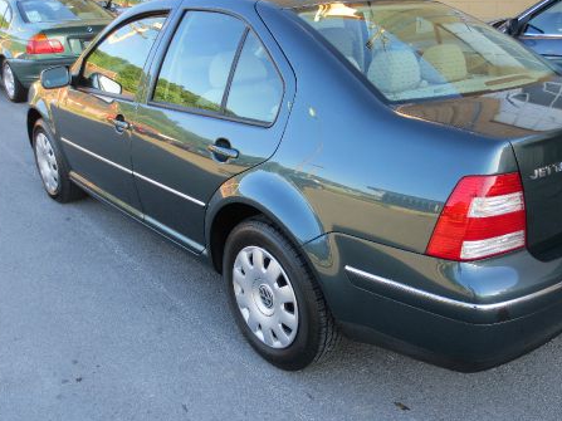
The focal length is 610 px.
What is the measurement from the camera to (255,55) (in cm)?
274

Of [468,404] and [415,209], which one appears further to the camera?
[468,404]

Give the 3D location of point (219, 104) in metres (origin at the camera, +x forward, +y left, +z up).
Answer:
(2.89, 0.29, 0.50)

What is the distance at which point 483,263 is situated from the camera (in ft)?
6.56

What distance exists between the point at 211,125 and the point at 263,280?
77 centimetres

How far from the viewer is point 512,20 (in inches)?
214

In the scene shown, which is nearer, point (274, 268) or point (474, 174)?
point (474, 174)

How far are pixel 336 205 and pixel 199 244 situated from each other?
3.69 feet

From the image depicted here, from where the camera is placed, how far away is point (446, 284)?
79.1 inches

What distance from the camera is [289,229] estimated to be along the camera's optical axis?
2441mm

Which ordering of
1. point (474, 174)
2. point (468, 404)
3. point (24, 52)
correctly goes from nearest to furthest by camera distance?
1. point (474, 174)
2. point (468, 404)
3. point (24, 52)

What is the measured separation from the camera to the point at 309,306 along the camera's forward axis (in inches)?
98.2

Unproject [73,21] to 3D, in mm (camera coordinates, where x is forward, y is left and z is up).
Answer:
(8489, 2856, 2600)

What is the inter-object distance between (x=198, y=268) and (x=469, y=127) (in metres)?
2.21

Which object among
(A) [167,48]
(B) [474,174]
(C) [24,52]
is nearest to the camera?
(B) [474,174]

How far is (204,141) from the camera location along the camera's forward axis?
2884 millimetres

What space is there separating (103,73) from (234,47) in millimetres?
1377

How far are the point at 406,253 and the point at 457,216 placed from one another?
0.73ft

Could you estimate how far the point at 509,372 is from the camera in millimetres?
2692

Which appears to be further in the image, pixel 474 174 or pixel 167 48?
pixel 167 48

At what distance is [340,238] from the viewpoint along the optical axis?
2.27 m

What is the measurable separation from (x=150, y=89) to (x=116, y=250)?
1290mm

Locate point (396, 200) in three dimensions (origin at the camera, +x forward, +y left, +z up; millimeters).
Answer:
(2071, -395, 34)
